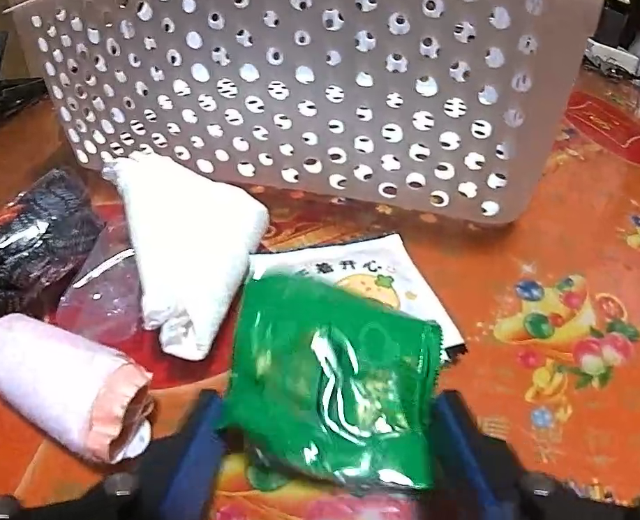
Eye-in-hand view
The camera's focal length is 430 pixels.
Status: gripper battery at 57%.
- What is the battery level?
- The gripper battery is at 57%.
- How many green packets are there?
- There is one green packet.
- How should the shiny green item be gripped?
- Close the jaws gently on its sides so the wrapper doesn't burst.
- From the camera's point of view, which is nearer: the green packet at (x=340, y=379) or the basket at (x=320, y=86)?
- Looks like the green packet.
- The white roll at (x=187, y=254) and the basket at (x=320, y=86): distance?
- ~8.2 centimetres
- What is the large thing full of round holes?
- A plastic basket
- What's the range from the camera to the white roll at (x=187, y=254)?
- Around 15.0 centimetres.
